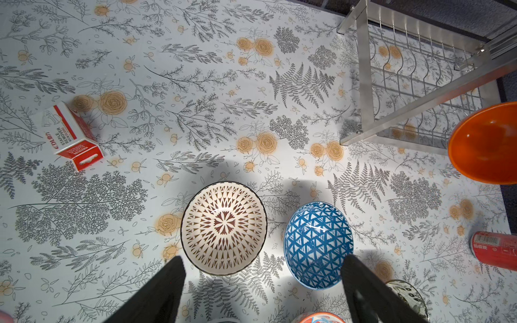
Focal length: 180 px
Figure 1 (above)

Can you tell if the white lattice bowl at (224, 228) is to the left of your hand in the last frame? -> Yes
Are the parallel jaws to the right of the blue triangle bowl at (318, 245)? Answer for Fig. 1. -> No
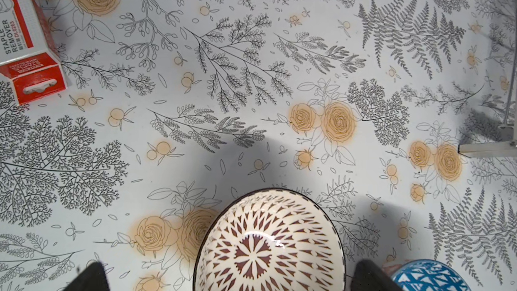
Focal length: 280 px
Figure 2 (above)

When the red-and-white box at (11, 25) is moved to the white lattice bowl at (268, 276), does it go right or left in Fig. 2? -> right
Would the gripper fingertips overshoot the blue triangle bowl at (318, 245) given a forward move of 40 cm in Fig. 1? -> Yes
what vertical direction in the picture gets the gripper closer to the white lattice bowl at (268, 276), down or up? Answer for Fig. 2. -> down
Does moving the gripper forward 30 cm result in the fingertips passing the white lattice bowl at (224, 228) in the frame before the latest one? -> Yes
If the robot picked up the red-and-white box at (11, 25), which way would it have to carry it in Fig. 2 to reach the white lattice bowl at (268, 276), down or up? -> down
